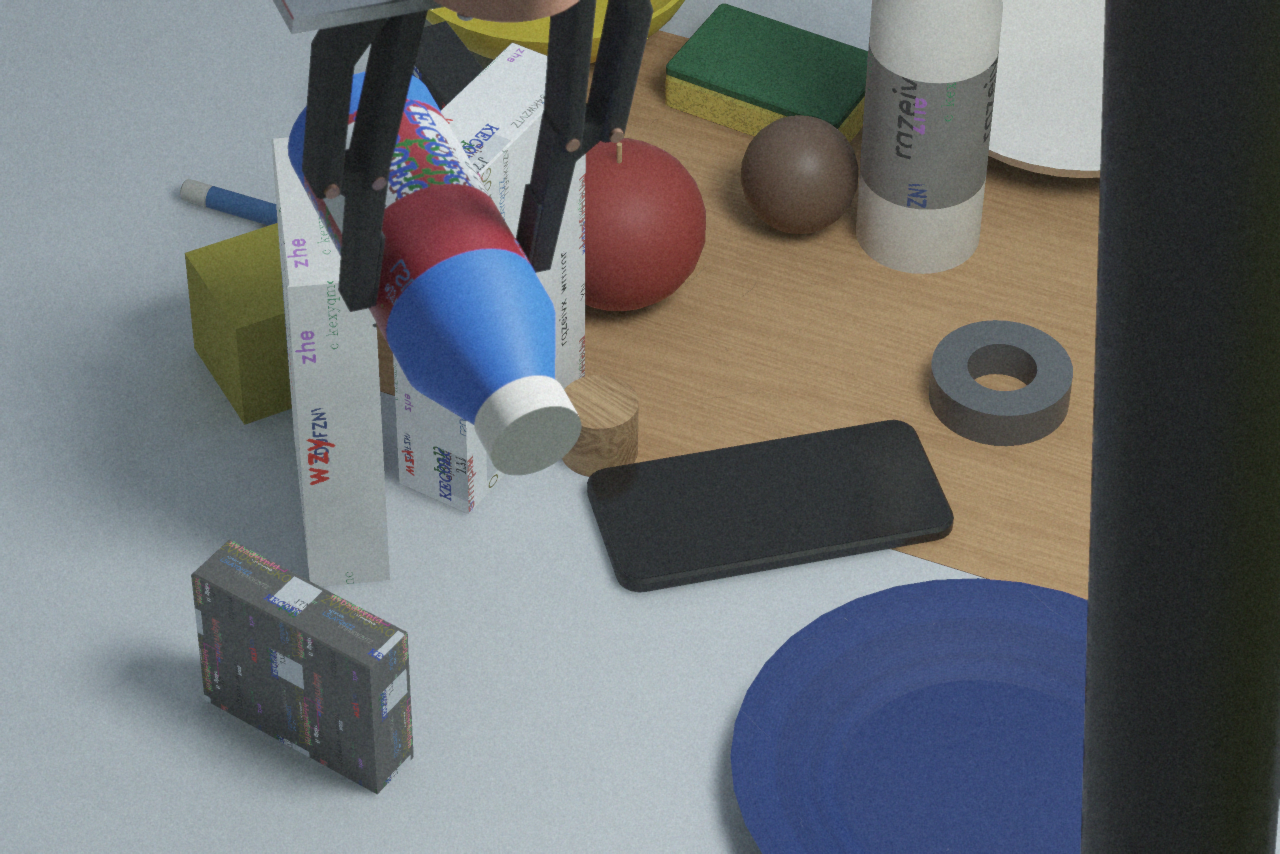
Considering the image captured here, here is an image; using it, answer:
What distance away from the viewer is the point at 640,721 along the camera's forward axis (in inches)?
58.12

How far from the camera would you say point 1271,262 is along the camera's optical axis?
85.5cm

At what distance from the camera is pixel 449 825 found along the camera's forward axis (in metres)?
1.43

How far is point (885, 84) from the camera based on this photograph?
162.0 cm

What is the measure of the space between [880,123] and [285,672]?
40.7cm

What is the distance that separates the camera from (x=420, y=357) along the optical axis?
3.551 feet

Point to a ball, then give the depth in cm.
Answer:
[799,174], 166.5 cm

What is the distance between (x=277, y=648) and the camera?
1.42m

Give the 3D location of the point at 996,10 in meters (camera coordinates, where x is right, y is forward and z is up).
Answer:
(0.162, 1.601, 0.189)

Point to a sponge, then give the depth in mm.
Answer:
[766,74], 1753 mm

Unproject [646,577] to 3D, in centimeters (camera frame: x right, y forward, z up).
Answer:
(0.3, 152.5, -6.5)

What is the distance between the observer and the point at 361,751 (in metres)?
1.43

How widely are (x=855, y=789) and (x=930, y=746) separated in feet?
0.13

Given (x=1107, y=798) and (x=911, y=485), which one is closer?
(x=1107, y=798)

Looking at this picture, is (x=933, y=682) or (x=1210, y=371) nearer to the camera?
(x=1210, y=371)

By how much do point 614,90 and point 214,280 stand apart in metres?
0.55

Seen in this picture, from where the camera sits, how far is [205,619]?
144.3 centimetres

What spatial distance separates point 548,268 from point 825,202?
0.56m

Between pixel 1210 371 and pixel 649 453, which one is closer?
pixel 1210 371
